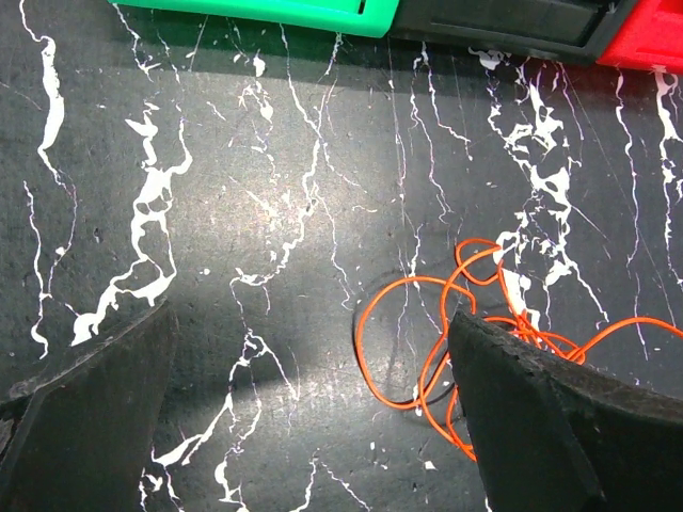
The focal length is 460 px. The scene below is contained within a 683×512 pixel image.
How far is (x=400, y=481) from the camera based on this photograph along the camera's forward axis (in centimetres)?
23.5

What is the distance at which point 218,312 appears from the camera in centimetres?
20.9

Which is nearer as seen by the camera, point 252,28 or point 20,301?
point 20,301

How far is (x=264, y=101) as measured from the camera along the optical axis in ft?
0.723

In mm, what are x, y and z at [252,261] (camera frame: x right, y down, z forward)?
(-42, 3, 215)

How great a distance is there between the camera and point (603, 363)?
28.1cm

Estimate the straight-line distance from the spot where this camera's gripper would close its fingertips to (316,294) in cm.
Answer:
7.6

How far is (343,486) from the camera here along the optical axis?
225mm

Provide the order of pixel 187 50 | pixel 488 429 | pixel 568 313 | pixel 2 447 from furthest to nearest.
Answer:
1. pixel 568 313
2. pixel 187 50
3. pixel 488 429
4. pixel 2 447

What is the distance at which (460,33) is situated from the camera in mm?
221

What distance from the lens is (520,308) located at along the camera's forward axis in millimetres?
263

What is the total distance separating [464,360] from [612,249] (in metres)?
0.204

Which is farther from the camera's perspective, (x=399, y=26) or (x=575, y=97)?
(x=575, y=97)

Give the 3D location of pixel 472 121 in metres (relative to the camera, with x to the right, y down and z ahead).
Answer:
(0.072, -0.074, 0.259)

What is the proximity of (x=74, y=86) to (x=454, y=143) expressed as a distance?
18.7cm

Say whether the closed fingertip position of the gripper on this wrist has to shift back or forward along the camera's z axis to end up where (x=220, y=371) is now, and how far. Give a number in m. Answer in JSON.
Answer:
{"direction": "forward", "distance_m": 0.059}

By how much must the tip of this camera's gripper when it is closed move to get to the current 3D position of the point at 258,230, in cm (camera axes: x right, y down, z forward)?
(-2.9, -3.1, 6.8)

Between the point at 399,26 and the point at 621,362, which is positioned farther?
the point at 621,362

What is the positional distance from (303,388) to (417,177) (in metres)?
0.123

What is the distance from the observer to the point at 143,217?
0.200 metres

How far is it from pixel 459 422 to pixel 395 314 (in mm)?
70

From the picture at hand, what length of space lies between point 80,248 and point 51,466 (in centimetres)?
13.5

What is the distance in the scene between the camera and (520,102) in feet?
0.887

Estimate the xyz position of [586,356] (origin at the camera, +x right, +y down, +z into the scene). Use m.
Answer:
(0.144, 0.059, 0.277)

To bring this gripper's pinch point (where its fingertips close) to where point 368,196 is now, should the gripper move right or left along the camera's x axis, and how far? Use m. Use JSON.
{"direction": "right", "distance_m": 0.024}

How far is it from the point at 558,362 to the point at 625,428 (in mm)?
34

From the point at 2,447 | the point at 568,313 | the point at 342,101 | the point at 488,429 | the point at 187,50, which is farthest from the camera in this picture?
the point at 568,313
